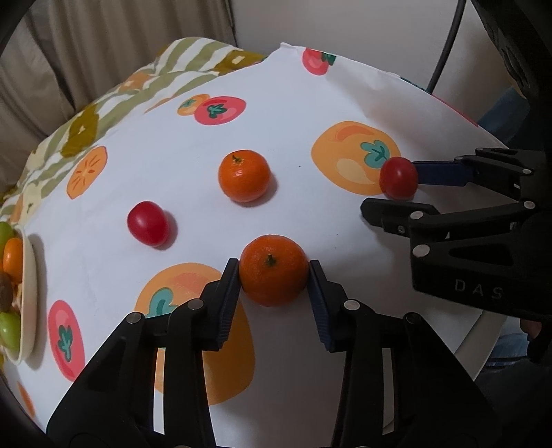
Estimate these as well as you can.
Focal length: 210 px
Q1. is the mandarin at (274, 270) thinner than 0.02 m across
A1. no

Q2. depth of the white fruit-print cloth at (304, 361)
Use m. A rough figure will do.
A2. 0.10

